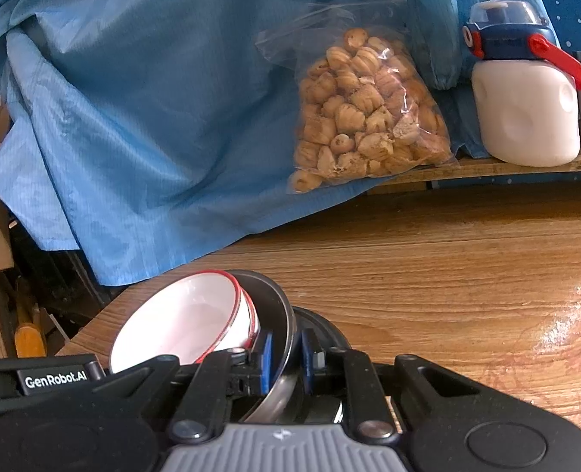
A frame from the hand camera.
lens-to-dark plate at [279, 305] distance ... 150 millimeters
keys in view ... NO
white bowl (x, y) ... [189, 322]
